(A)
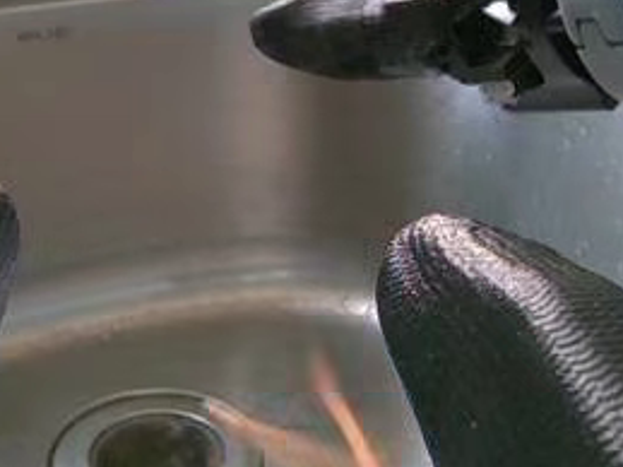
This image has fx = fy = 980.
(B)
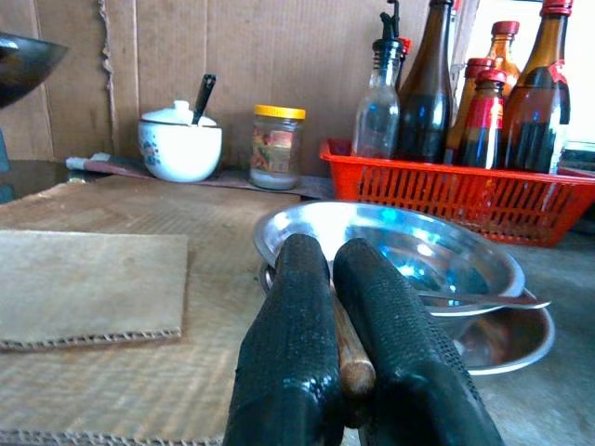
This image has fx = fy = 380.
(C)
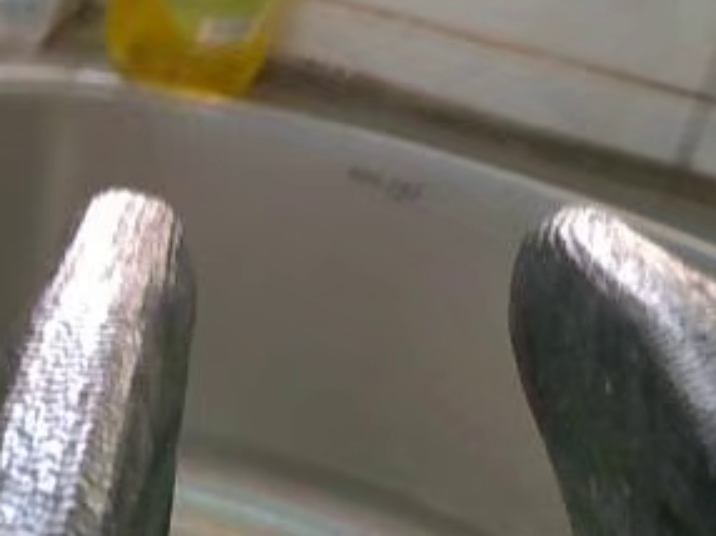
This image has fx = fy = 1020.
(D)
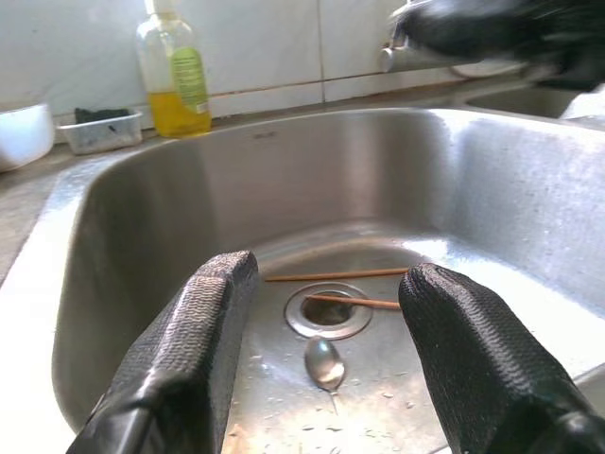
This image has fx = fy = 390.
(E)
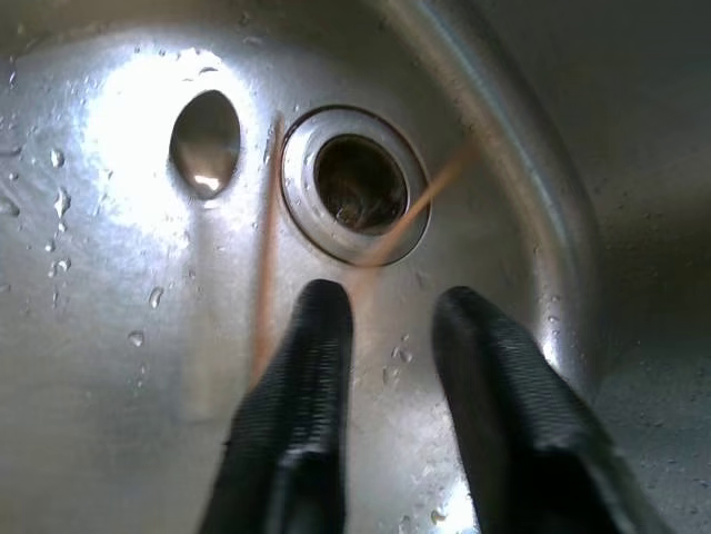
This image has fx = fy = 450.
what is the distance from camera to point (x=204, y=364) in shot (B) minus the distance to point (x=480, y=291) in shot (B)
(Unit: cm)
-4.6
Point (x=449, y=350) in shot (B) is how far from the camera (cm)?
6.0
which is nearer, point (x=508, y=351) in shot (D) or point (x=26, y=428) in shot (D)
point (x=508, y=351) in shot (D)
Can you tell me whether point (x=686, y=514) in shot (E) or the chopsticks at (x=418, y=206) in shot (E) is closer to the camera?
point (x=686, y=514) in shot (E)
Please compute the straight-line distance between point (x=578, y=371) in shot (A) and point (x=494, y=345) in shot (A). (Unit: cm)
1.0
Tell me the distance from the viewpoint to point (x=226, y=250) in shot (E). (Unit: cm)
21.9
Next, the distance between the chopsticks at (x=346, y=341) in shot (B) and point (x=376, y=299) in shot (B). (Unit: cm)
1.0
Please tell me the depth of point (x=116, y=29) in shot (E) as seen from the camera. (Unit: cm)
21.2
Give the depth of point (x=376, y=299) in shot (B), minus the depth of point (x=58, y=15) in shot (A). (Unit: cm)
-44.9
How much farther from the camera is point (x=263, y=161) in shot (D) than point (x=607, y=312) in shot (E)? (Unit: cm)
21.6
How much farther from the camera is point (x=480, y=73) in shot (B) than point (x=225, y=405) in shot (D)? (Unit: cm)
33.0
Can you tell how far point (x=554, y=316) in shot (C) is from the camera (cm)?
9.4
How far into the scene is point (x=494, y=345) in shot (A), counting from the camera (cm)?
8.5
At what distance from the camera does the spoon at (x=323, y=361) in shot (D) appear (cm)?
37.7
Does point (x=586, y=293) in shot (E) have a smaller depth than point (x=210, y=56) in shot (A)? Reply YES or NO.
YES
